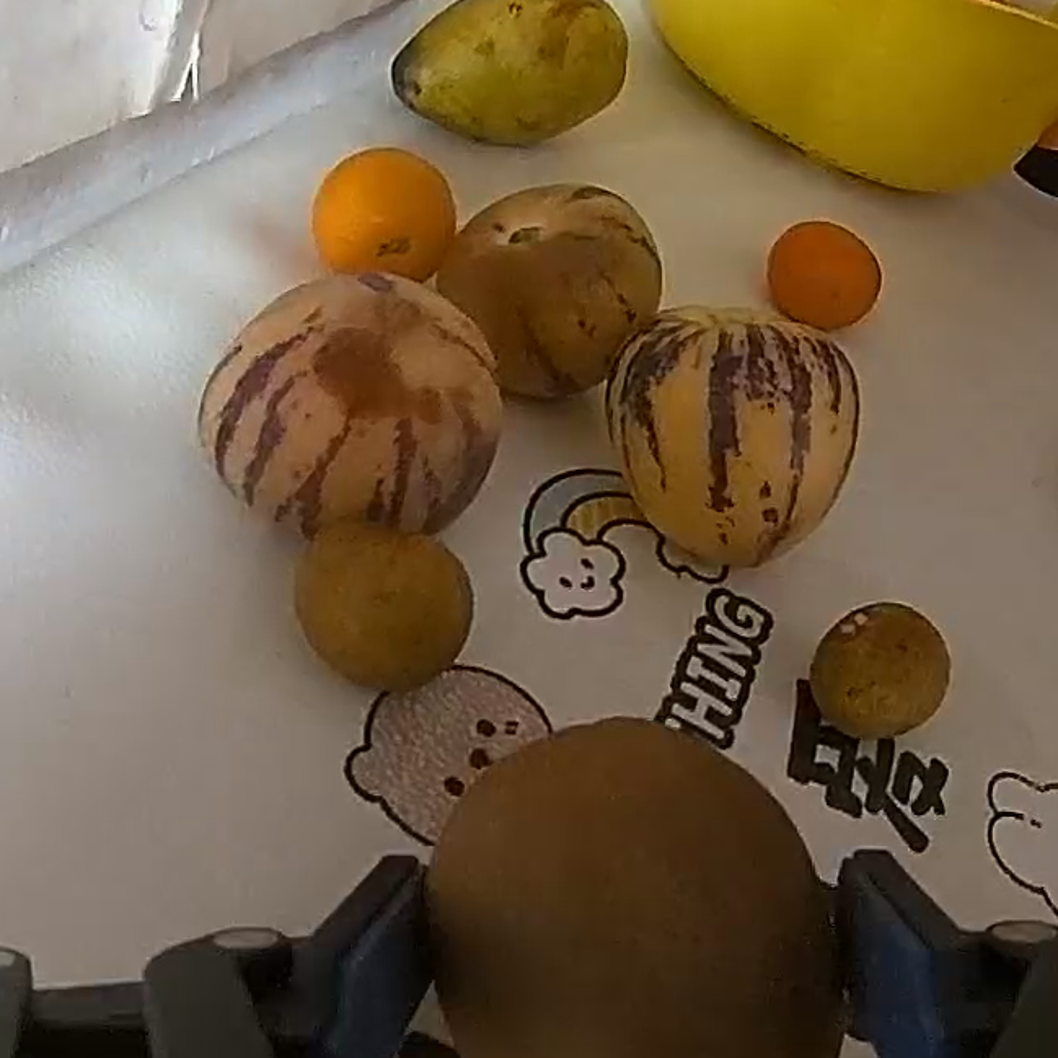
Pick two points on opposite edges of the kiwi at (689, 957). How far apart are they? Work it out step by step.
Physical span ≈ 4.6 cm
Endpoints: (437, 986), (839, 941)
Span in the image = √((839 - 437)² + (986 - 941)²) = 405 px
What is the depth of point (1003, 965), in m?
0.10
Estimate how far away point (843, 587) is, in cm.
27.2
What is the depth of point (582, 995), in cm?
12.4
